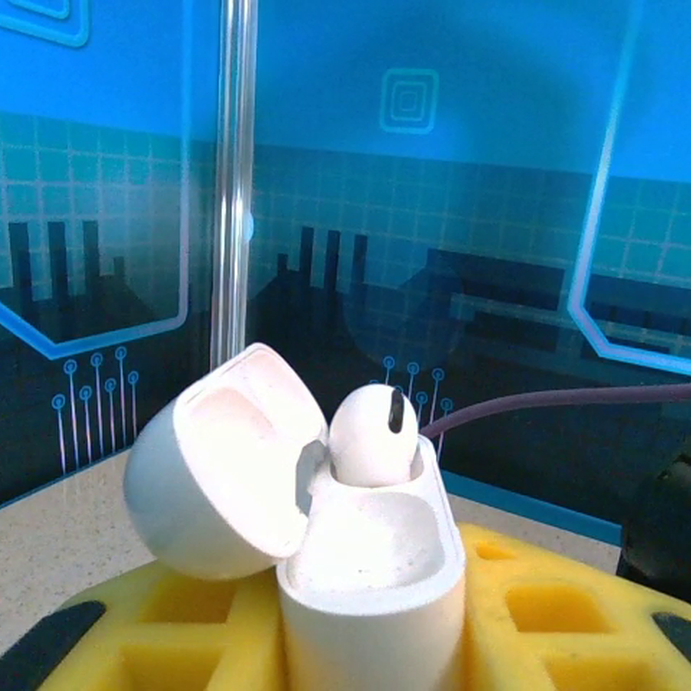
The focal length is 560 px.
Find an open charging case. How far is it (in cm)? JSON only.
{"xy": [373, 559], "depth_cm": 6.3}
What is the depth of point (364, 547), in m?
0.064
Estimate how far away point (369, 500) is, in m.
0.072
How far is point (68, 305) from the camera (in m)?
0.645
